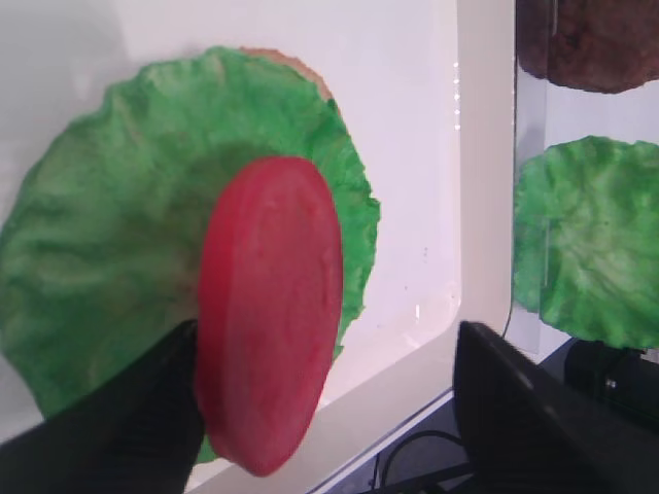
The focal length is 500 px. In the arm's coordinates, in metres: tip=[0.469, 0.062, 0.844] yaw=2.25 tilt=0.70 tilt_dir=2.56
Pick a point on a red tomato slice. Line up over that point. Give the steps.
Red tomato slice: at (270, 310)
Where the gripper would land: (306, 326)
Gap right in the picture ≈ -0.014 m
Gap up in the picture ≈ 0.009 m
Picture right, in the arm's axes = (cos(yaw), sin(yaw)) = (cos(2.25), sin(2.25)) = (-0.628, 0.778)
Picture up, in the arm's axes = (-sin(yaw), cos(yaw)) = (-0.778, -0.628)
Move = gap right · picture right + gap up · picture up = -0.014 · (-0.628, 0.778) + 0.009 · (-0.778, -0.628) = (0.002, -0.017) m
Goal = tip + move = (0.469, 0.062) + (0.002, -0.017) = (0.471, 0.045) m
Distance to move = √(0.002² + (-0.017)²) = 0.017 m
Lined up before moving (within 0.02 m)? 0.017 < 0.02, so yes
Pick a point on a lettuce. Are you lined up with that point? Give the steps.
Lettuce: at (102, 268)
Where the gripper would land: (306, 326)
Gap right in the picture ≈ -0.039 m
Gap up in the picture ≈ 0.016 m
Picture right, in the arm's axes = (cos(yaw), sin(yaw)) = (cos(2.25), sin(2.25)) = (-0.628, 0.778)
Picture up, in the arm's axes = (-sin(yaw), cos(yaw)) = (-0.778, -0.628)
Move = gap right · picture right + gap up · picture up = -0.039 · (-0.628, 0.778) + 0.016 · (-0.778, -0.628) = (0.012, -0.040) m
Goal = tip + move = (0.469, 0.062) + (0.012, -0.040) = (0.481, 0.022) m
Distance to move = √(0.012² + (-0.040)²) = 0.042 m
Lined up (within 0.02 m)? 0.042 ≥ 0.02, so no
